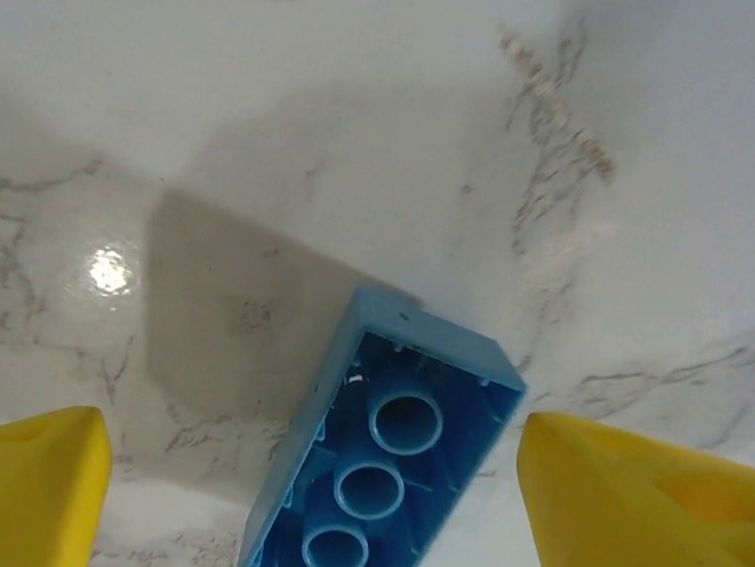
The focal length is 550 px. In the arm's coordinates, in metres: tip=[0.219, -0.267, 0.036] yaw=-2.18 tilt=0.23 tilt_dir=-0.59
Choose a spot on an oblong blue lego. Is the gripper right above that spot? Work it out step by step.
Oblong blue lego: pixel (380, 460)
Spot straight below the gripper: (314, 426)
Gap right in the image ~ 0.013 m
Gap up in the image ~ -0.006 m
Image right, in the arm's axes = (cos(yaw), sin(yaw)) = (cos(-2.18), sin(-2.18)) = (-0.572, -0.820)
Image up, in the arm's axes = (-sin(yaw), cos(yaw)) = (0.820, -0.572)
Move = gap right * image right + gap up * image up = 0.013 * (-0.572, -0.820) + (-0.006) * (0.820, -0.572) = (-0.012, -0.007) m
New position = tip + move = (0.219, -0.267) + (-0.012, -0.007) = (0.207, -0.274) m
Distance to move = sqrt((-0.012)**2 + (-0.007)**2) = 0.014 m
Lined up (within 0.02 m)? 0.014 < 0.02, so yes
